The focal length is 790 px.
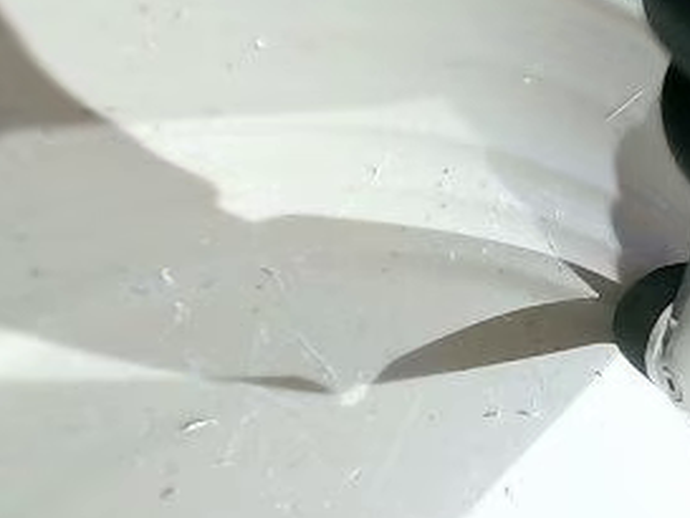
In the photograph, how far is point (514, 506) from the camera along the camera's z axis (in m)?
0.099

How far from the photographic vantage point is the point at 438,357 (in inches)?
4.06

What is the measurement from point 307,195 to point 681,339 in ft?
0.158

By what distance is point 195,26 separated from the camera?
87 mm

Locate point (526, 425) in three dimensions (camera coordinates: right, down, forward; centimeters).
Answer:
(2.4, 2.2, 10.2)

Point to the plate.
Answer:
[223, 491]

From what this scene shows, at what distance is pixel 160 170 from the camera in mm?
96

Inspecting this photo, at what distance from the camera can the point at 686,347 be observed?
3.13 inches

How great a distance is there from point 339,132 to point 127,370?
3.8 cm

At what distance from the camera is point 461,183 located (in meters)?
0.102

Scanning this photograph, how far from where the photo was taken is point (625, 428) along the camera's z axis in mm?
104

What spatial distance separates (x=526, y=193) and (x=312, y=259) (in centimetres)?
2.9

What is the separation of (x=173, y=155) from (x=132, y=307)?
1.9 cm

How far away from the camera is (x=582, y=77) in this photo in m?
0.092

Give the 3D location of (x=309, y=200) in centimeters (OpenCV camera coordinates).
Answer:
(-0.4, -0.7, 10.2)
